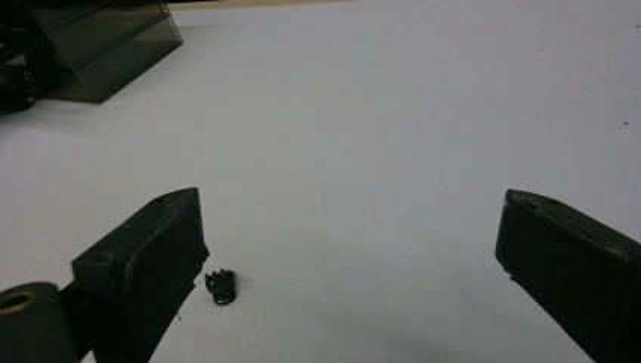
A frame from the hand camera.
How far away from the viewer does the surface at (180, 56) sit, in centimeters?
Around 36.4 cm.

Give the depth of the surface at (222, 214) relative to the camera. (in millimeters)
Around 189 mm.

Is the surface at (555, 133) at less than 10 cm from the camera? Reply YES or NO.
NO.

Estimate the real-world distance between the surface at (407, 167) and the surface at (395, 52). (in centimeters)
Around 14.0 cm.

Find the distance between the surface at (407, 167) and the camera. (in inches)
Around 7.4 in.

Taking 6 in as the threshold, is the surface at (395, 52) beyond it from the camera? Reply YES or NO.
YES.

